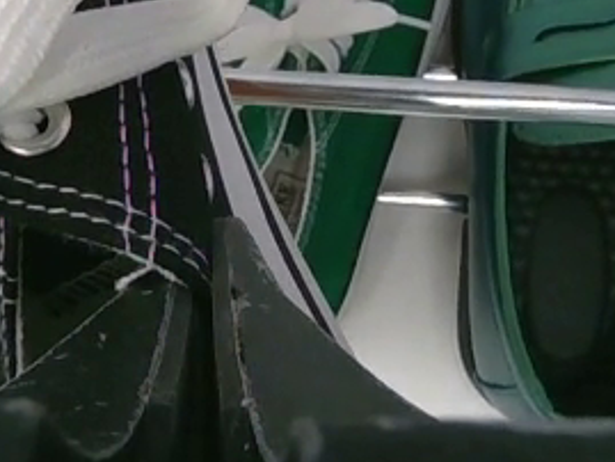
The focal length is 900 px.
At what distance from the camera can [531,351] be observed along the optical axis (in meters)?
0.37

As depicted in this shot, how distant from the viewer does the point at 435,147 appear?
1.383 feet

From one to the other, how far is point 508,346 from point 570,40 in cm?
11.2

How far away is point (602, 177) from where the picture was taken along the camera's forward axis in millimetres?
373

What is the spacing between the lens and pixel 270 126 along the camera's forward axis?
0.34m

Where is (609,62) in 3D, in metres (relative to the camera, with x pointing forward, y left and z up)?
(0.321, -0.106, 0.060)

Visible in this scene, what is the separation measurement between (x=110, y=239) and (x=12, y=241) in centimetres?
1.4

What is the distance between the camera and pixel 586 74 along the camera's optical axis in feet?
1.06

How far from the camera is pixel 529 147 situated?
1.221 feet

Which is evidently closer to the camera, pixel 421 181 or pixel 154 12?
pixel 154 12

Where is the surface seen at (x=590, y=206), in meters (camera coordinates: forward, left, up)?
(0.373, -0.113, 0.011)

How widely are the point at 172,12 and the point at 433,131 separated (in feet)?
1.00

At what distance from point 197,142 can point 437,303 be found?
299 mm

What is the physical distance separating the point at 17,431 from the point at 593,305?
35.7 centimetres

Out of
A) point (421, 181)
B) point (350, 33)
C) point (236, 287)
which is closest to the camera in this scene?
point (236, 287)

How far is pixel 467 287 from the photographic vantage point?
397 millimetres

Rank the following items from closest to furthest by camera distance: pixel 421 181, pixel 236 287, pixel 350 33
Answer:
pixel 236 287 → pixel 350 33 → pixel 421 181

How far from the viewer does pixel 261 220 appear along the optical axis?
146 millimetres

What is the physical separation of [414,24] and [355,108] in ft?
0.42

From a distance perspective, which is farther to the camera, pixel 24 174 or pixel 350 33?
pixel 350 33

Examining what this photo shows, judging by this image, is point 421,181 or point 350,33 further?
point 421,181

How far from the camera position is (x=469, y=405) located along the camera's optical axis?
40.9 centimetres

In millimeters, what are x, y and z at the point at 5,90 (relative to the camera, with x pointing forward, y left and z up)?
(110, 38, 18)
